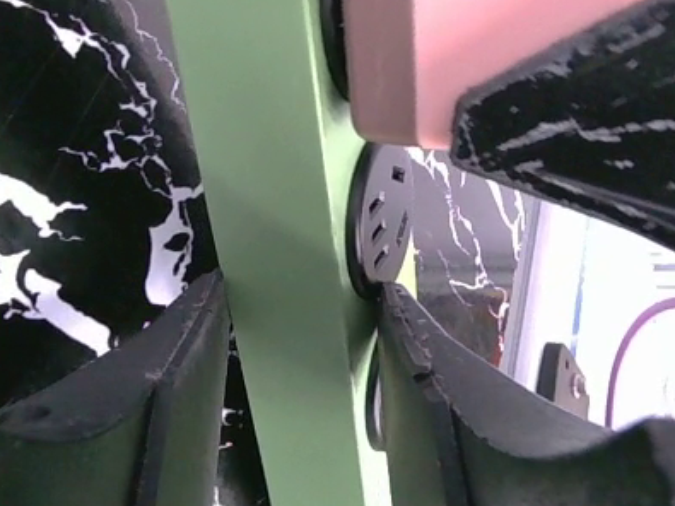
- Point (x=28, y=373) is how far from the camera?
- About 5.1 inches
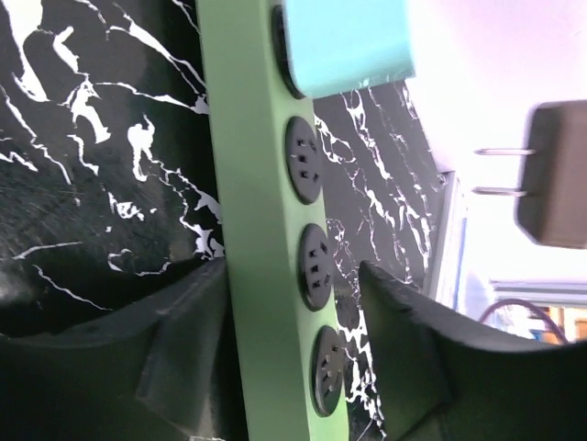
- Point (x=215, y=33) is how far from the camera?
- About 5.2 inches
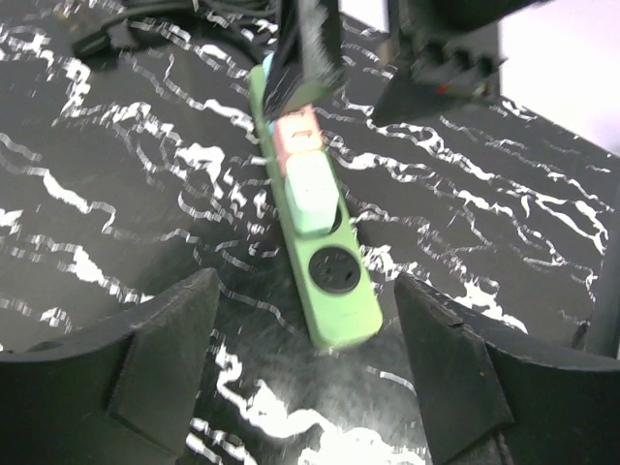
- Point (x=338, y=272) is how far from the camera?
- About 10.3 inches
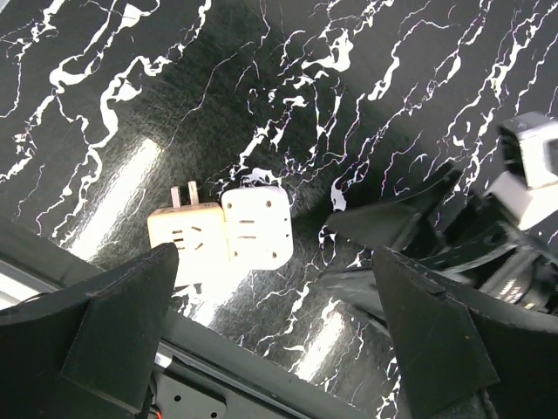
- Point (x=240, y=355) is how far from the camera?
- About 13.3 inches
